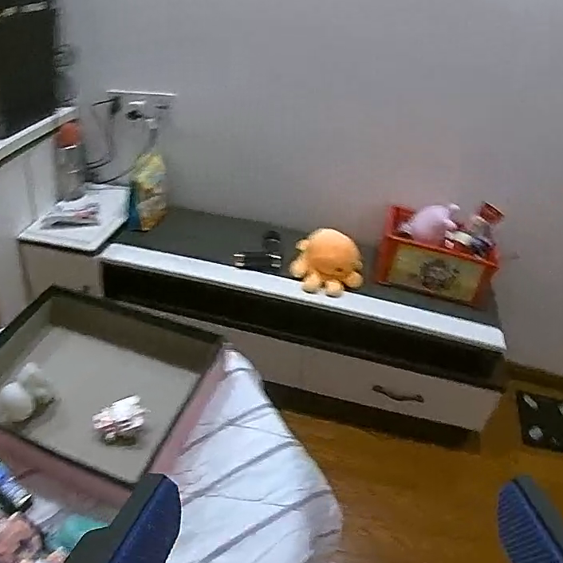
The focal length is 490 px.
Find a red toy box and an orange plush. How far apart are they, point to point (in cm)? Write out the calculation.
Red toy box: at (438, 268), depth ≈ 135.5 cm
Orange plush: at (328, 260), depth ≈ 129.5 cm
Difference across the image ≈ 31.0 cm
Depth difference = 135.5 - 129.5 = 6.0 cm
Straight-line distance = sqrt(difference across the image^2 + depth difference^2) = sqrt(31.0^2 + 6.0^2) = 31.6 cm
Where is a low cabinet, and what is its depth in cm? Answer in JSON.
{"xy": [306, 304], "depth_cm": 129.4}
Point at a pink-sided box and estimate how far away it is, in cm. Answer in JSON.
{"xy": [179, 439], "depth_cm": 50.0}
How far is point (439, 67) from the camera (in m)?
1.184
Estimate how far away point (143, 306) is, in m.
1.368
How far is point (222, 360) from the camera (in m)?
0.595
